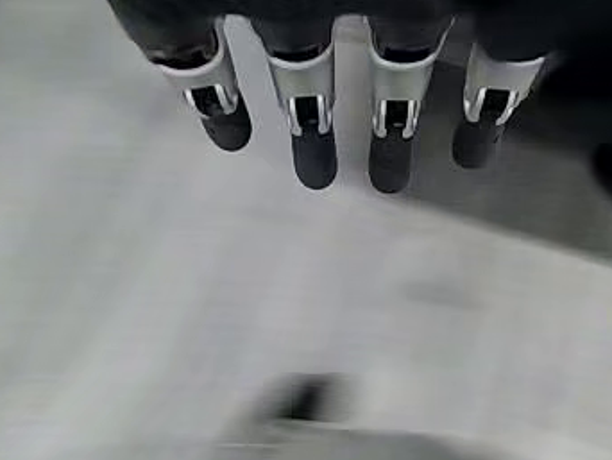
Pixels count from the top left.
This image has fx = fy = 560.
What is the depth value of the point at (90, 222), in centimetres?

70.3

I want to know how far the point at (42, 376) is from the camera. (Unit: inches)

24.5

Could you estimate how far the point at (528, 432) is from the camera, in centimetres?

56.9

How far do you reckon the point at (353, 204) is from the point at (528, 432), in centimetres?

33.1

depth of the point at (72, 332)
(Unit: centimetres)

64.2

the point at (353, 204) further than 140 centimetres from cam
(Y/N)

N

